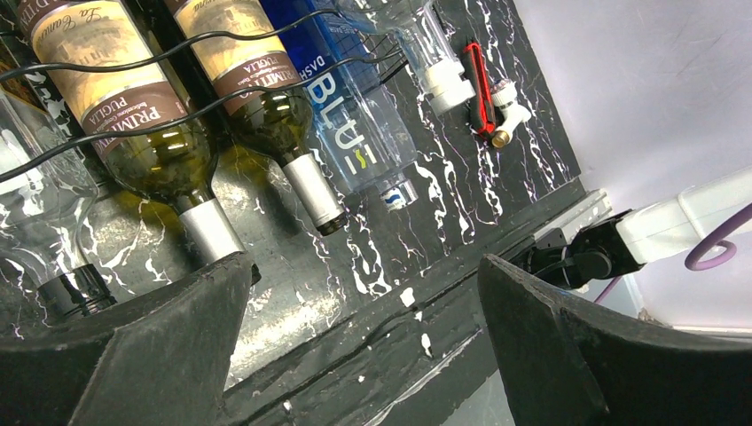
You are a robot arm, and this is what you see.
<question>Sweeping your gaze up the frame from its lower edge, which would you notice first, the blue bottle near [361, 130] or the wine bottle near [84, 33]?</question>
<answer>the blue bottle</answer>
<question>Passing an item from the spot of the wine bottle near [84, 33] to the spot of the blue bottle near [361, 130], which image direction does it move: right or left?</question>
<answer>right</answer>
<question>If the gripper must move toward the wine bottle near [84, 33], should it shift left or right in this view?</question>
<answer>left</answer>
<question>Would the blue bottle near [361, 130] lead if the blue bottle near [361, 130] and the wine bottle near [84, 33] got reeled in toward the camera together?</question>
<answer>no</answer>
